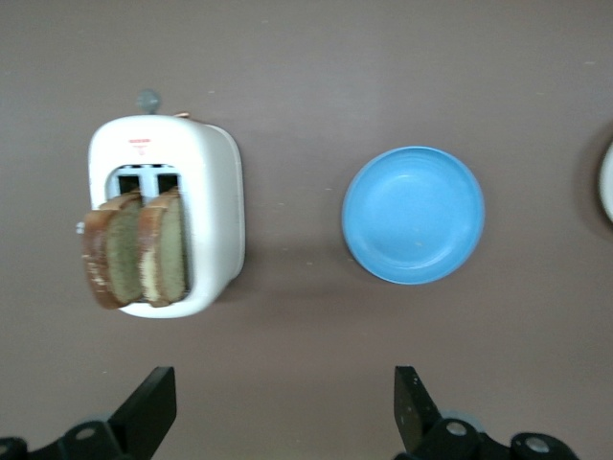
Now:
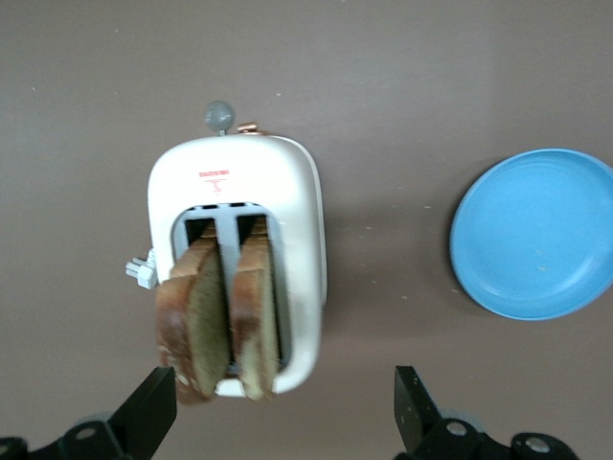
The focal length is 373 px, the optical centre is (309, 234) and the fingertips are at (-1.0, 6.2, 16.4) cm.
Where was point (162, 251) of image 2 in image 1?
[98, 198]
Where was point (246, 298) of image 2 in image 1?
[147, 223]
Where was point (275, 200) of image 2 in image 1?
[185, 164]
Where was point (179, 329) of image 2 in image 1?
[98, 242]
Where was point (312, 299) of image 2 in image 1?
[213, 241]
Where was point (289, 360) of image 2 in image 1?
[192, 288]
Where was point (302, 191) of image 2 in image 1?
[207, 158]
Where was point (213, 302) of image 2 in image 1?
[132, 236]
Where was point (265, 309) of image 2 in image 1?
[166, 237]
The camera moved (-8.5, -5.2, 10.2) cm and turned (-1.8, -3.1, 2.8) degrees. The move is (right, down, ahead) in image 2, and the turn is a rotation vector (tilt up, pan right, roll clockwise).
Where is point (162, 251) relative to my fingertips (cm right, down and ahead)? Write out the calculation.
Same point in image 1: (98, 198)
Lens distortion: small
With the camera's turn undone = (98, 198) rotated by (1.8, 3.1, -2.8) degrees = (122, 197)
Shift in y = 197 - 251 = -54 px
Pixels from centre = 197 - 234 = -37 px
Depth = (focal length * move down - pixels from centre * move ahead) / shift = (373 * (-5.2) - (-37) * 10.2) / (-54) = (-1939.6 - (-377.4)) / (-54) = -1562.2 / (-54) = 28.9 cm
Right of the camera = (x - centre x) * depth / focal length = (162 - 309) * 28.9 / 373 = -11.4 cm
Down from the camera = (y - centre y) * depth / focal length = (251 - 234) * 28.9 / 373 = 1.3 cm
Offset = (right, down, depth) - fingertips = (-11.4, 1.3, 28.9) - (-1.0, 6.2, 16.4) = (-10.4, -4.9, 12.5) cm
Between the fingers? no
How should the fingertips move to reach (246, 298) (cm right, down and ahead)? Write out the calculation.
Same point in image 1: (147, 223)
Lens distortion: small
With the camera's turn undone = (147, 223) rotated by (1.8, 3.1, -2.8) degrees = (170, 219)
Shift in y = 219 - 298 = -79 px
Pixels from centre = 219 - 234 = -15 px
Depth = (focal length * move down - pixels from centre * move ahead) / shift = (373 * (-5.2) - (-15) * 10.2) / (-79) = (-1939.6 - (-153)) / (-79) = -1786.6 / (-79) = 22.6 cm
Right of the camera = (x - centre x) * depth / focal length = (246 - 309) * 22.6 / 373 = -3.8 cm
Down from the camera = (y - centre y) * depth / focal length = (298 - 234) * 22.6 / 373 = 3.9 cm
Offset = (right, down, depth) - fingertips = (-3.8, 3.9, 22.6) - (-1.0, 6.2, 16.4) = (-2.8, -2.3, 6.2) cm
Between the fingers? no
